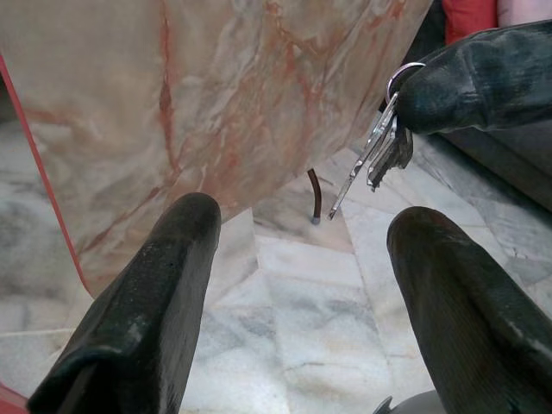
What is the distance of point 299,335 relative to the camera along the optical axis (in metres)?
0.88

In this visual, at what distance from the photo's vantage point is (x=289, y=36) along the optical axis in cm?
50.1

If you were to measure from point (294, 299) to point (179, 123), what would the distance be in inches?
24.89

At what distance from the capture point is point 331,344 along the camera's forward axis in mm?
888

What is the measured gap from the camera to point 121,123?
1.244 ft

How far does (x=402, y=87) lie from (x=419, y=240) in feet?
0.19

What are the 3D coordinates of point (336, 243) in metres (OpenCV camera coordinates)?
(0.195, 0.111, 1.110)

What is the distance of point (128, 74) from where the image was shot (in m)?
0.35

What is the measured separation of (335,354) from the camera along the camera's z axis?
2.865 feet

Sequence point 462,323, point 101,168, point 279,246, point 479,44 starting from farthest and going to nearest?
point 279,246
point 101,168
point 479,44
point 462,323

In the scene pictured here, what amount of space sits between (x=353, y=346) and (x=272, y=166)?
1.694ft

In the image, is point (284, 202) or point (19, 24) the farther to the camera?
point (284, 202)

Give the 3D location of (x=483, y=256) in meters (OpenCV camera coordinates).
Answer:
(0.043, 0.010, 0.072)

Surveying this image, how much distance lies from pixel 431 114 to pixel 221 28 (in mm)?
356

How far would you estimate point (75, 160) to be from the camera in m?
0.36

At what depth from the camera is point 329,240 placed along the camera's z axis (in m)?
1.11

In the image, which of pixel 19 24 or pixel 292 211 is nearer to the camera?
pixel 19 24

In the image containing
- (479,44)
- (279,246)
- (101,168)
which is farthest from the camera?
(279,246)

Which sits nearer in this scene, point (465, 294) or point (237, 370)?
point (465, 294)

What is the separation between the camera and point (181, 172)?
0.51 meters

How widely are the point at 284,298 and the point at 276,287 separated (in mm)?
37

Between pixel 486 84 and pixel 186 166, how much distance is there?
456mm

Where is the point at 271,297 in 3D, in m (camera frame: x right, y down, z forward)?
(-0.011, 0.235, 0.929)
